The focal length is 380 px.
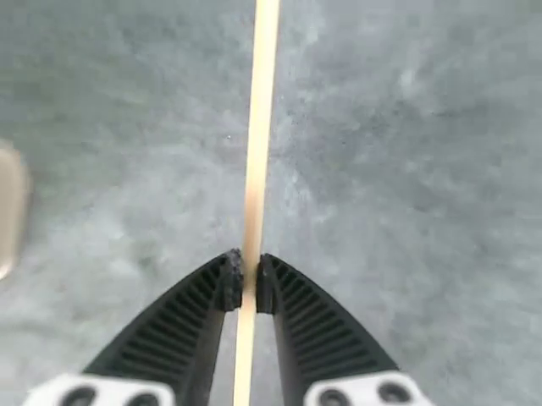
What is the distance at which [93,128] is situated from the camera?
0.592 feet

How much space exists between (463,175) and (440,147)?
1.9cm

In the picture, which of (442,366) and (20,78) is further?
(442,366)

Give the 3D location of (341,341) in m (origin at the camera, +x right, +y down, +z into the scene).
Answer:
(0.018, 0.034, 0.092)

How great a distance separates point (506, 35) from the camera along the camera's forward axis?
6.98 inches

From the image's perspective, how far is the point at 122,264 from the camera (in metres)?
0.197

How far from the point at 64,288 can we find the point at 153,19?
0.139 meters

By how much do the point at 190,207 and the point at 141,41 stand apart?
0.079 m

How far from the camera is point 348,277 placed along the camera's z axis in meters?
0.204

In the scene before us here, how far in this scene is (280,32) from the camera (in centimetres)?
17.3

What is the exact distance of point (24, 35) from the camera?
0.556ft

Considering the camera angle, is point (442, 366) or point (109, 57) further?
point (442, 366)

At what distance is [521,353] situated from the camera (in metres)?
0.222

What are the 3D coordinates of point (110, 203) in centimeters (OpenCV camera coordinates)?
(-7.7, 0.2, 19.0)

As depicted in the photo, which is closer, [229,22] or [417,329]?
[229,22]

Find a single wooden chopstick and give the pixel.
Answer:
(261, 127)

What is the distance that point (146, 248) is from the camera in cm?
19.6

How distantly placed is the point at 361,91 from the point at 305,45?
3.4 centimetres
